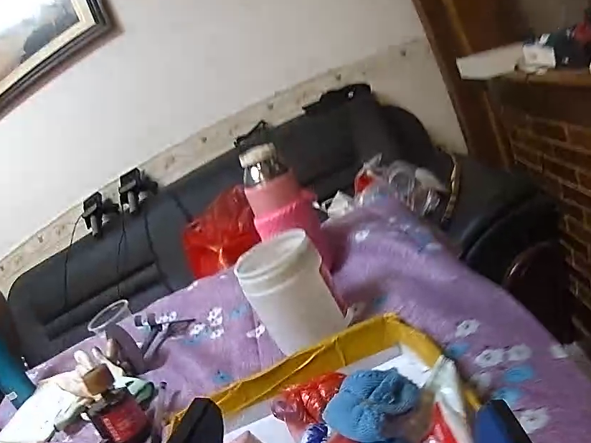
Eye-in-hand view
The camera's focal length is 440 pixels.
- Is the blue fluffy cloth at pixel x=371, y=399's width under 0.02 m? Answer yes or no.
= No.
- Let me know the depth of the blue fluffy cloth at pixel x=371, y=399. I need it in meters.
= 0.265
